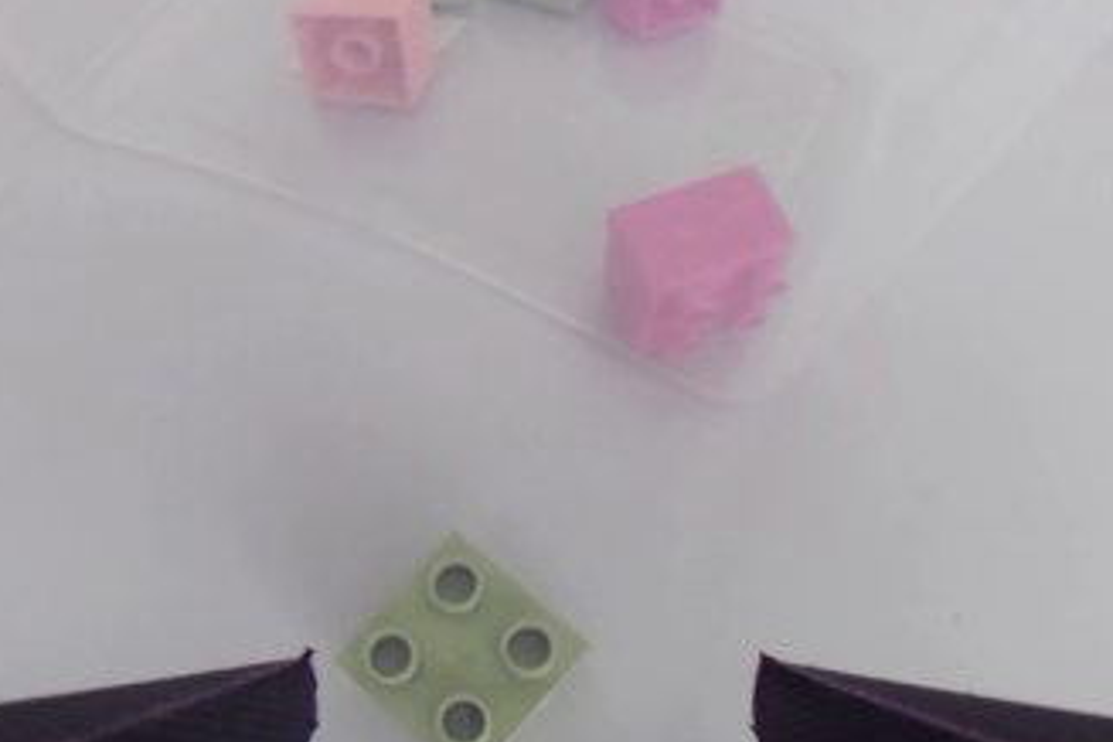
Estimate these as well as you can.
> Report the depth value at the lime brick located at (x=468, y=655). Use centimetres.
12.5
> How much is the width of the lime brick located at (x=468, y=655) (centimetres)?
3.1
